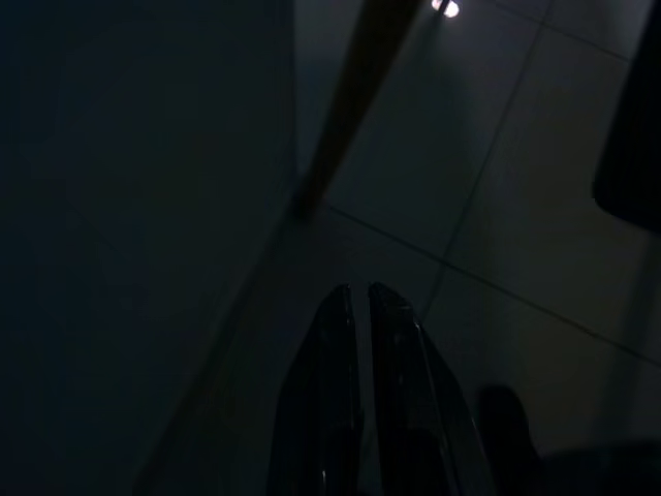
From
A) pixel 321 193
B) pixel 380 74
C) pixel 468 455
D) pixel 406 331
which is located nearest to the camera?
pixel 468 455

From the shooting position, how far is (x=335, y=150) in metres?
0.545

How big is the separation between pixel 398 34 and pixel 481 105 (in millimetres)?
525

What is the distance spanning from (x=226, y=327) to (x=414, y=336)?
63.3 cm

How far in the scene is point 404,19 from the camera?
36.9cm

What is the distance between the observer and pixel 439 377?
0.256ft

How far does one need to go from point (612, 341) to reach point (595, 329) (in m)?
0.038

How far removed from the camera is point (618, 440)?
26.49 inches

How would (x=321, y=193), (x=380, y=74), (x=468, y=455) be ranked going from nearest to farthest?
(x=468, y=455) → (x=380, y=74) → (x=321, y=193)

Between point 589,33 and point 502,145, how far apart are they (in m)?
0.362

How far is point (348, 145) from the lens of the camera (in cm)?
54.1

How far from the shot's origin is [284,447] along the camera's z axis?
0.220 ft

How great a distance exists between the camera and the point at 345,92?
0.462 m

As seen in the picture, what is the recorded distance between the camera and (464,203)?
2.552ft

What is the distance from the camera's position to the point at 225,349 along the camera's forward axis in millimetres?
669

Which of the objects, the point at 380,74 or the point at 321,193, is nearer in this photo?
the point at 380,74

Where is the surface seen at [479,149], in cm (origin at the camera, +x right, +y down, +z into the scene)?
(29.6, -19.7, 81.3)

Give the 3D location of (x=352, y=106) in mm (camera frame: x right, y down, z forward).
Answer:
(26, -162, 469)

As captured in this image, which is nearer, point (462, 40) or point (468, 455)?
point (468, 455)

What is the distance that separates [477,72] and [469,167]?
0.222 metres

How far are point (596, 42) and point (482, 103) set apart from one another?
31.9 centimetres

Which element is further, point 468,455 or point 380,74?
point 380,74

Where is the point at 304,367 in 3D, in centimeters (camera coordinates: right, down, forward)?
(-0.5, 2.3, 7.9)
